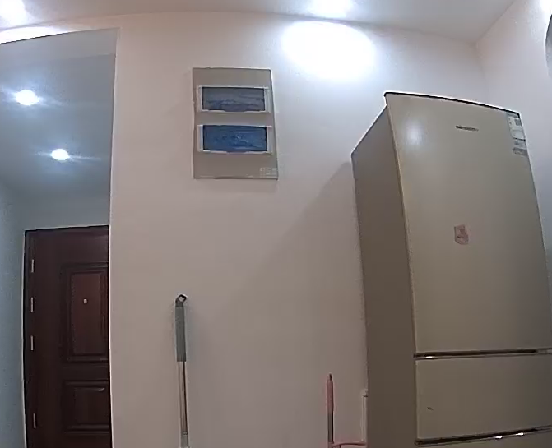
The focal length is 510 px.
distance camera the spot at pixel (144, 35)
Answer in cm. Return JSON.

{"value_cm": 210.1}

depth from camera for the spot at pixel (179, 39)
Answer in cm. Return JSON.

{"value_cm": 211.7}

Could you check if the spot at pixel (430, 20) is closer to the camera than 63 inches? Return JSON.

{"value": false}

